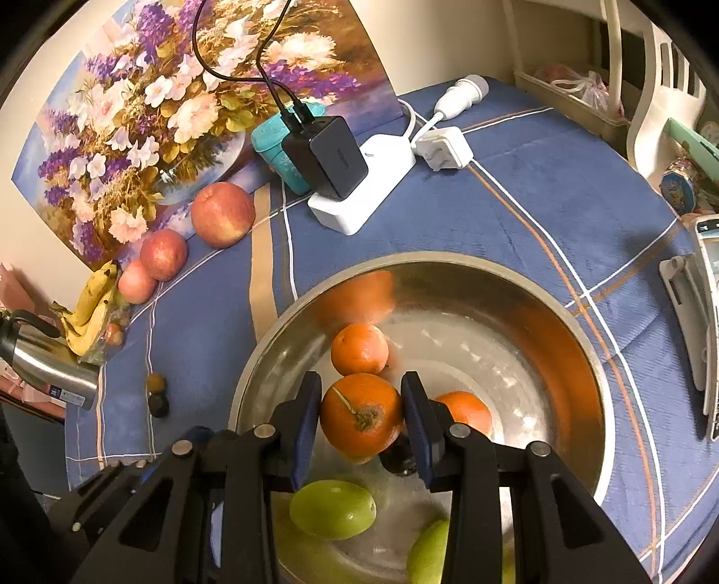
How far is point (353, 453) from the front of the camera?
107 millimetres

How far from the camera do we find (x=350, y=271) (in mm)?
179

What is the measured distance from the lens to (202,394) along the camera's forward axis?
0.223 metres

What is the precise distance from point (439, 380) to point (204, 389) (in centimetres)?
20.8

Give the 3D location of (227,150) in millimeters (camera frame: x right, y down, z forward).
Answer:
(-172, -207, 288)

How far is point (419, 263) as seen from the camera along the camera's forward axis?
0.166m

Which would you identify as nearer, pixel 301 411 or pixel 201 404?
pixel 301 411

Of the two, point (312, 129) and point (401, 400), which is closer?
point (401, 400)

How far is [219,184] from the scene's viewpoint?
265mm

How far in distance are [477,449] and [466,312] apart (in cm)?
11.1

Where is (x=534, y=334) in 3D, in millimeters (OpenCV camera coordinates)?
(102, 15, 136)

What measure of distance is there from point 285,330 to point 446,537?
0.533 feet

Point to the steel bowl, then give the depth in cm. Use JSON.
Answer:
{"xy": [584, 359], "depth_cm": 10.6}

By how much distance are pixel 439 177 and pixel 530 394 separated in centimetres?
20.2

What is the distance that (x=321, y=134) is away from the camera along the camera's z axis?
16.7cm

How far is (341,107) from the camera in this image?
28.1cm

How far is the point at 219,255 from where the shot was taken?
300 mm
